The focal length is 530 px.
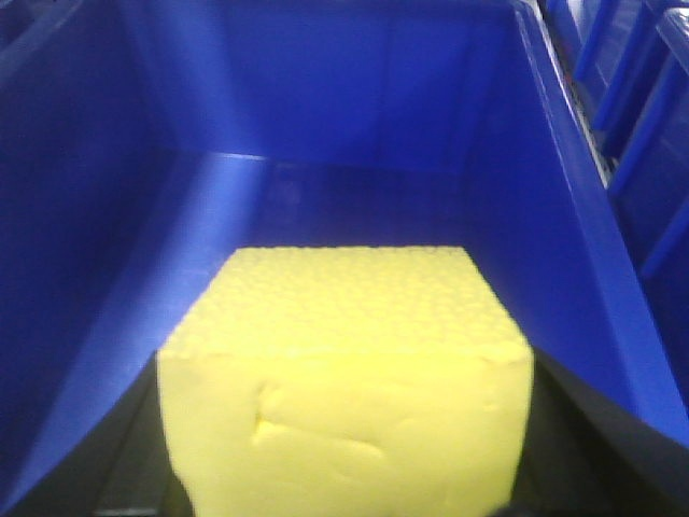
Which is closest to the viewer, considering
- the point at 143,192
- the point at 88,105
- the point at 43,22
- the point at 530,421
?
the point at 530,421

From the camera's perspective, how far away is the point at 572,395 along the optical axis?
84 mm

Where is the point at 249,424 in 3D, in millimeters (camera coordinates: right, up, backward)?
(-14, -28, -81)

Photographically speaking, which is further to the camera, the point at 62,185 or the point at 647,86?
the point at 647,86

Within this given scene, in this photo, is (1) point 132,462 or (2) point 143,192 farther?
(2) point 143,192

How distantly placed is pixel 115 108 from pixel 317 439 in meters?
0.44

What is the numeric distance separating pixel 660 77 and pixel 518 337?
0.44 meters

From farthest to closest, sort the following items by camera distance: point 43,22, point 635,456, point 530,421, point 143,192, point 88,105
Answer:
1. point 143,192
2. point 88,105
3. point 43,22
4. point 530,421
5. point 635,456

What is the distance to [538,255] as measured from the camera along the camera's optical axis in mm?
314

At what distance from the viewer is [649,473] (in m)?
0.07

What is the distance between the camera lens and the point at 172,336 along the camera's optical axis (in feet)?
0.27

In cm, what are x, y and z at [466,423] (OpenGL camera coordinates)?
(1.9, -2.8, -8.2)

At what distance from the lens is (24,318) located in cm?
34.6

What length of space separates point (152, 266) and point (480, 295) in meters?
0.39

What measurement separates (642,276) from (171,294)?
37.8 centimetres

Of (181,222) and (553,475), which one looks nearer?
(553,475)

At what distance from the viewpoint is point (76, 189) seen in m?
0.40

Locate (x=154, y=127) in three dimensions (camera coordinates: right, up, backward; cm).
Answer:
(-18.3, 11.1, -51.9)

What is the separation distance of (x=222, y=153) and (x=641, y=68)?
0.40 m

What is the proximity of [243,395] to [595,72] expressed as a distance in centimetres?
62.0

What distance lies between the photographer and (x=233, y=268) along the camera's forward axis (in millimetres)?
110

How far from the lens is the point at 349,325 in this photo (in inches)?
3.39

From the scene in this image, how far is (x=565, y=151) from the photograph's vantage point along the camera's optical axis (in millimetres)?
301
